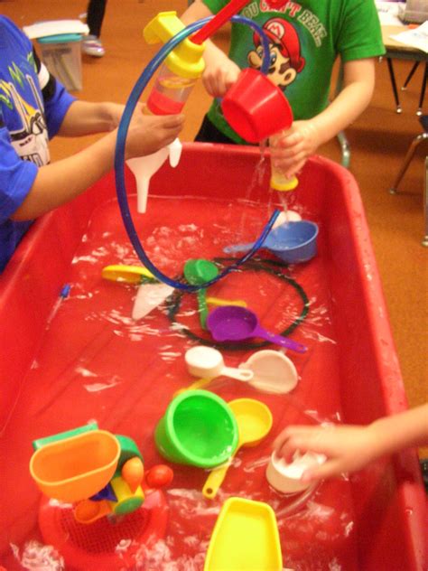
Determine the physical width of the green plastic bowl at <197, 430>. Probably around 11.1 cm.
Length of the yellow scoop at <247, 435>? About 15.0 cm, I think.
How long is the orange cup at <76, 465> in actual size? I'd guess 10.5 cm.
